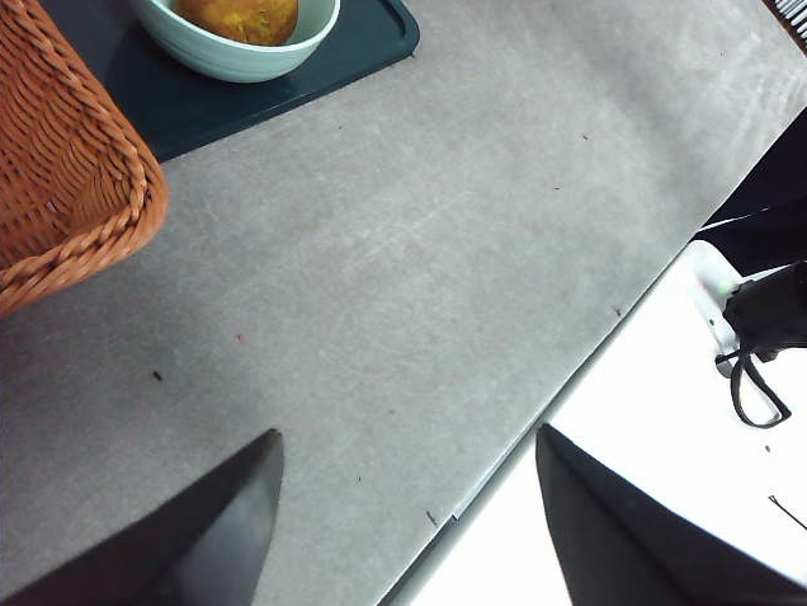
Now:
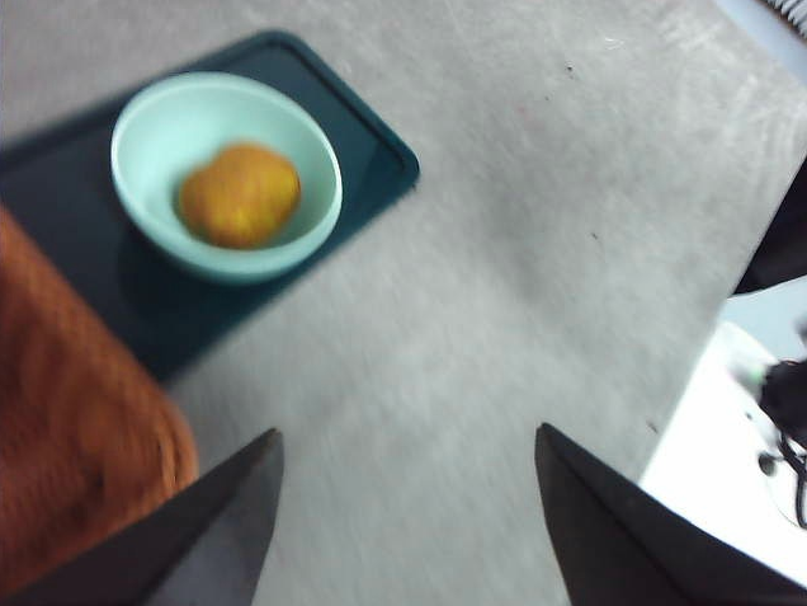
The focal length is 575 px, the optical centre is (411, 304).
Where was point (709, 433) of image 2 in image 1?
[672, 329]
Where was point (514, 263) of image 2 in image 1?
[502, 142]
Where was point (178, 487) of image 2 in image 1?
[144, 213]
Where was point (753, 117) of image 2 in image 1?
[751, 71]
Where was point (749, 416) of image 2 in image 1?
[711, 321]
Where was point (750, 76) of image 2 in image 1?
[752, 34]
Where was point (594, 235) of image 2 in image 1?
[584, 136]
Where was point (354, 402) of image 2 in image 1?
[329, 226]
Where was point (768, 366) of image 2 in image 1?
[735, 283]
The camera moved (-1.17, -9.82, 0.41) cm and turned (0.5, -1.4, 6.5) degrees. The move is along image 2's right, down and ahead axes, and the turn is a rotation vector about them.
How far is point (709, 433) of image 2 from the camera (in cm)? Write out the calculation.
Same point in image 1: (672, 329)
Lens distortion: small
Corrected for the turn = (672, 329) rotated by (-0.5, 1.4, -6.5) degrees = (691, 303)
Parallax in y = 303 − 433 = -130 px
Pixels from centre = 303 − 304 = -1 px
Depth = (focal length × move down − pixels from centre × move ahead) ÷ parallax = (575 × (-9.82) − (-1) × 0.41) ÷ (-130) = (-5646.5 − (-0.41)) ÷ (-130) = -5646.09 ÷ (-130) = 43.4 cm
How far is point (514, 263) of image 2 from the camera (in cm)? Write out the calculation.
Same point in image 1: (502, 142)
Lens distortion: small
Corrected for the turn = (502, 142) rotated by (-0.5, 1.4, -6.5) degrees = (497, 137)
Parallax in y = 137 − 263 = -126 px
Pixels from centre = 137 − 304 = -167 px
Depth = (focal length × move down − pixels from centre × move ahead) ÷ parallax = (575 × (-9.82) − (-167) × 0.41) ÷ (-126) = (-5646.5 − (-68.47)) ÷ (-126) = -5578.03 ÷ (-126) = 44.3 cm
